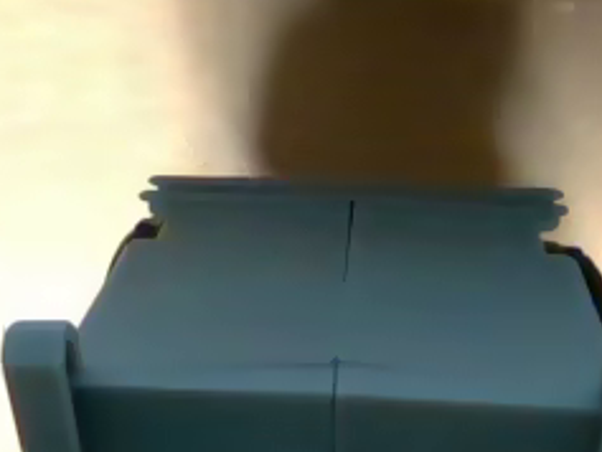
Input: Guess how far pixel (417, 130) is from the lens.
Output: approximately 6 in
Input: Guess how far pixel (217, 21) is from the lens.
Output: approximately 6 in
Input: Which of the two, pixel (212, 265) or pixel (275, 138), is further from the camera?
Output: pixel (275, 138)
